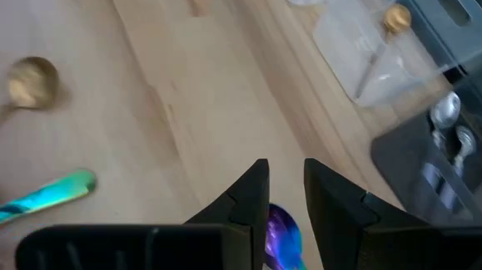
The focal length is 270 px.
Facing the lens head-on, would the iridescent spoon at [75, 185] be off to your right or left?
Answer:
right
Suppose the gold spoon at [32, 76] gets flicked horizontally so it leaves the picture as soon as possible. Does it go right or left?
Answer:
left
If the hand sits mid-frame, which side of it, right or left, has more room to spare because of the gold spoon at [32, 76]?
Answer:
right
